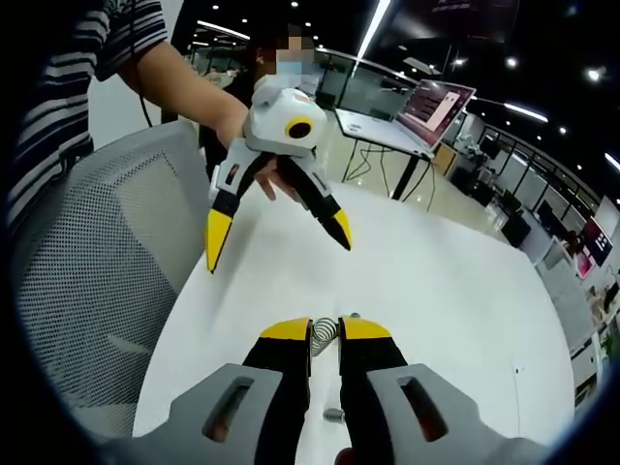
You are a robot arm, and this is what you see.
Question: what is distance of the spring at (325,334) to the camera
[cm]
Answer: approx. 11.4 centimeters

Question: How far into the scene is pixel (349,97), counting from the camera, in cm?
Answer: approx. 434.4 centimeters

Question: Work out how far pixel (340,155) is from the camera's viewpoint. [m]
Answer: approx. 2.918 meters

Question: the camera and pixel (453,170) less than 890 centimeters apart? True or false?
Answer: true

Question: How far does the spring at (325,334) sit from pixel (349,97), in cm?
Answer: approx. 548.1 centimeters

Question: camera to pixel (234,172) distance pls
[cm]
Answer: approx. 17.8 centimeters

